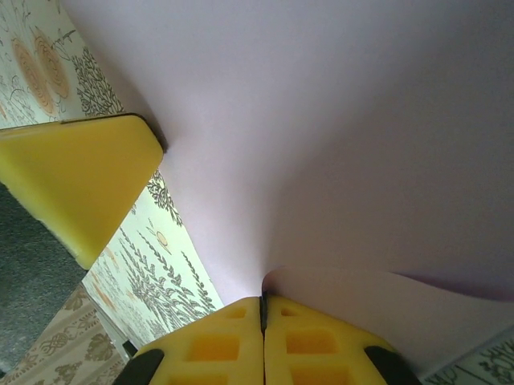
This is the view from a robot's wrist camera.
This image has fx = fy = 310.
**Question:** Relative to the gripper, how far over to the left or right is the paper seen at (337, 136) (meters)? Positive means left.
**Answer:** -0.012

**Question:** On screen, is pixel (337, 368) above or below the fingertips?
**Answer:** below

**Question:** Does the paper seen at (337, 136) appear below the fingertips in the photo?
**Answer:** no

